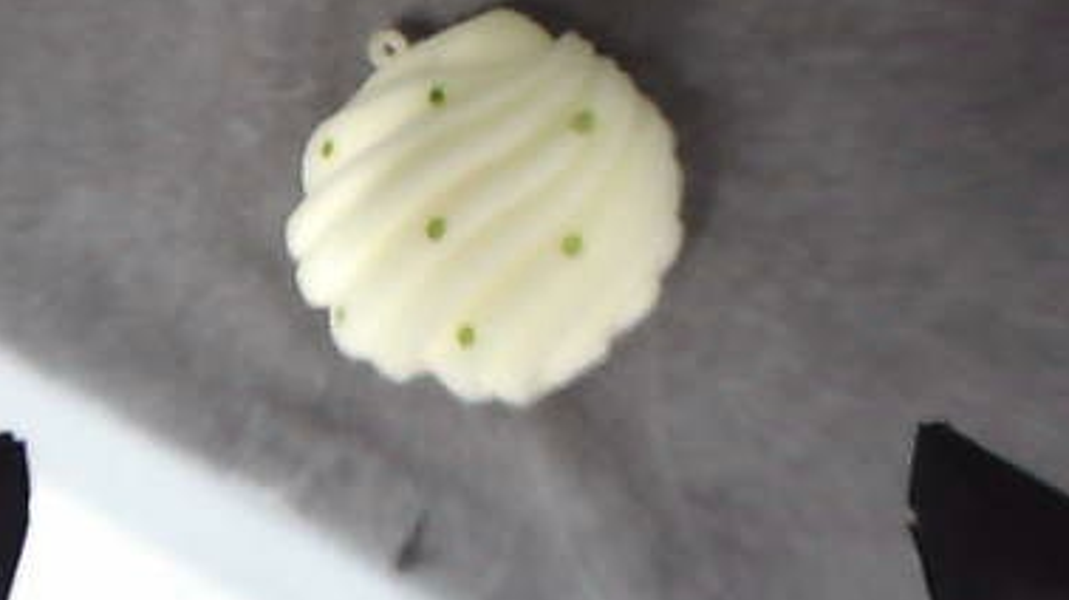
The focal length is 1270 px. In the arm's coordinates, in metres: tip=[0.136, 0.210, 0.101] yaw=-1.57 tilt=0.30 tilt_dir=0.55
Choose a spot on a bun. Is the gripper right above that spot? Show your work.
Bun: pixel (490, 199)
Spot straight below the gripper: (534, 341)
Error right in the picture ≈ -0.006 m
Error up in the picture ≈ 0.020 m
Picture right, in the arm's axes = (cos(yaw), sin(yaw)) = (cos(-1.57), sin(-1.57)) = (0.001, -1.000)
Picture up, in the arm's axes = (-sin(yaw), cos(yaw)) = (1.000, 0.001)
Move = error right * picture right + error up * picture up = -0.006 * (0.001, -1.000) + 0.020 * (1.000, 0.001) = (0.020, 0.006) m
Target = tip + move = (0.136, 0.210) + (0.020, 0.006) = (0.156, 0.216) m
Length of the move = sqrt(0.020^2 + 0.006^2) = 0.021 m
Lined up (within 0.02 m)? 0.021 >= 0.02, so no
